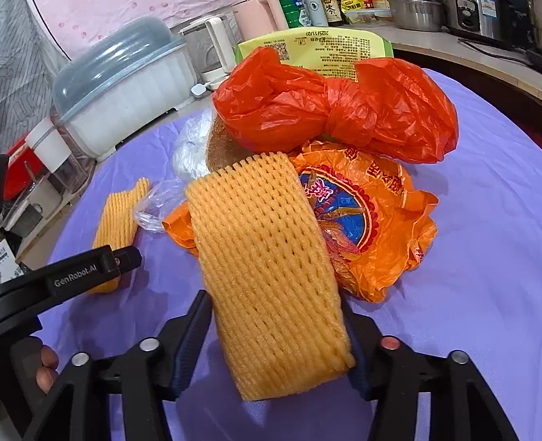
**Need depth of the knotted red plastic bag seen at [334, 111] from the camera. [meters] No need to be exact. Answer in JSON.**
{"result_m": 0.13}

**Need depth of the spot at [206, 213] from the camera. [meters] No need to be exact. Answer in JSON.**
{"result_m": 0.14}

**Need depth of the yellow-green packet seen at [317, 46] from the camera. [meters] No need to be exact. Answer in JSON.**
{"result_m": 0.18}

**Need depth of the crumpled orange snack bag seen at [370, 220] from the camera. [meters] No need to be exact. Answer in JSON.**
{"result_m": 0.13}

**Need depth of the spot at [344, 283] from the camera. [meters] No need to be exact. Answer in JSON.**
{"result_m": 0.11}

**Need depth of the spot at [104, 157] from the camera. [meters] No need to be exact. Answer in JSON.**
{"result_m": 0.56}

